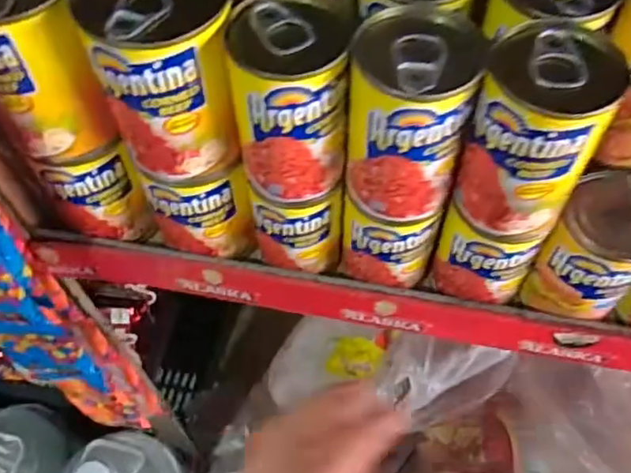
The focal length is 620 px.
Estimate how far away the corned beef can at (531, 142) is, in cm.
27.6
